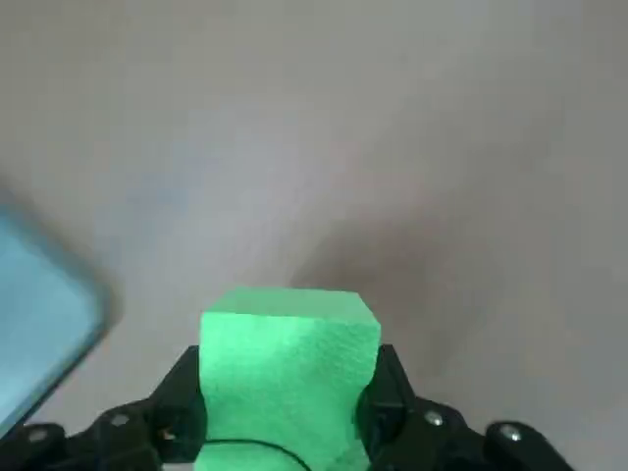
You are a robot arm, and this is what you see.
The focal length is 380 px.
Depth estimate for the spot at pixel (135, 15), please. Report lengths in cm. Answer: 29.5
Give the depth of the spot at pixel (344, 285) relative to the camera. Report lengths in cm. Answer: 31.7
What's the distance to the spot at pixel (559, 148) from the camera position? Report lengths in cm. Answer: 31.1
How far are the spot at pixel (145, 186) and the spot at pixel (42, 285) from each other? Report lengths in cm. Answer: 12.1
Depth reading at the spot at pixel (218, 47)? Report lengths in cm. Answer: 29.8
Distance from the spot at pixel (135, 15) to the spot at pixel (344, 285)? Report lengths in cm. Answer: 27.1
